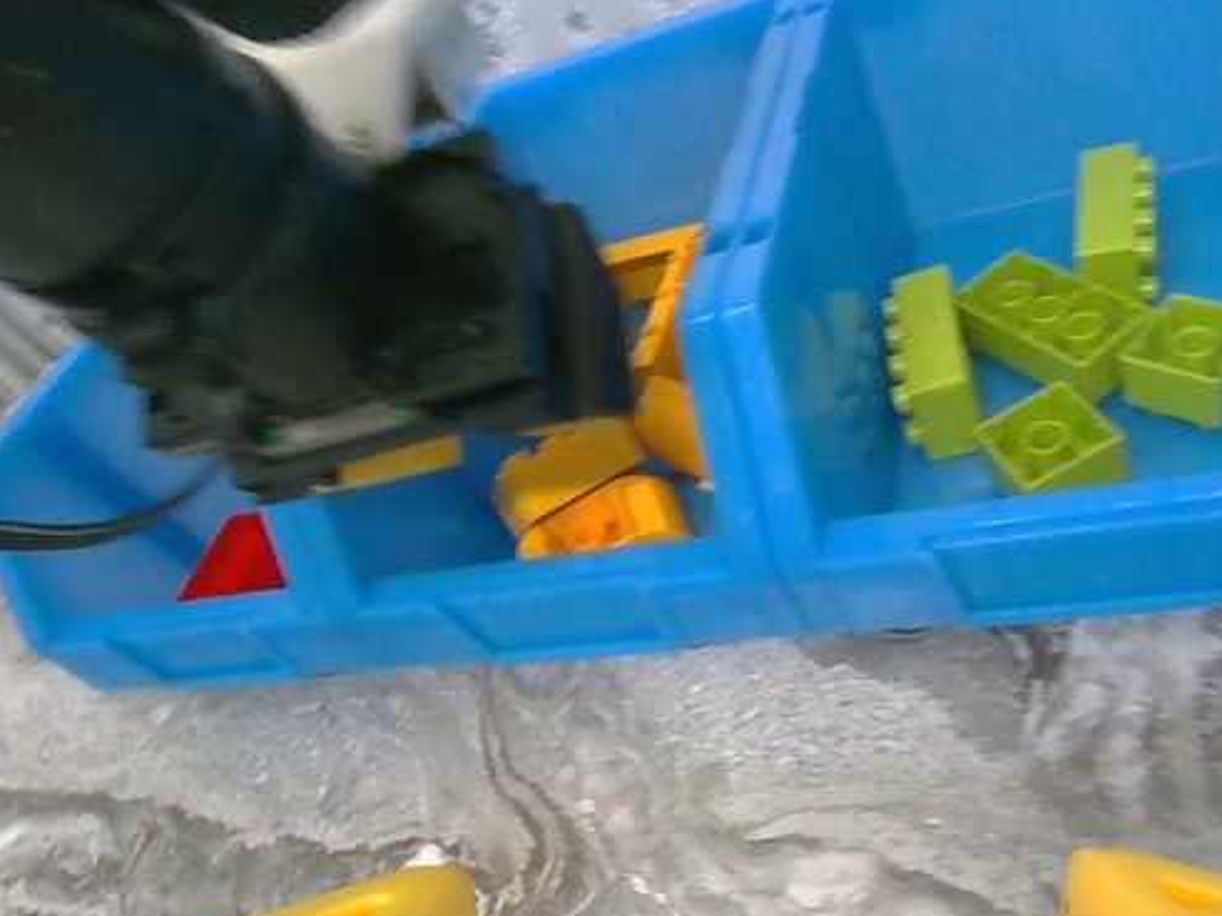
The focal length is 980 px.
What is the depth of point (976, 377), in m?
0.343
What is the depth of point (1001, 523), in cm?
23.5
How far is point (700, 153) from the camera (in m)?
0.408
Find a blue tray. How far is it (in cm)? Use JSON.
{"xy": [884, 113], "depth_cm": 37.7}
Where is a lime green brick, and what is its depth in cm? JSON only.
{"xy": [1198, 359], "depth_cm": 28.7}
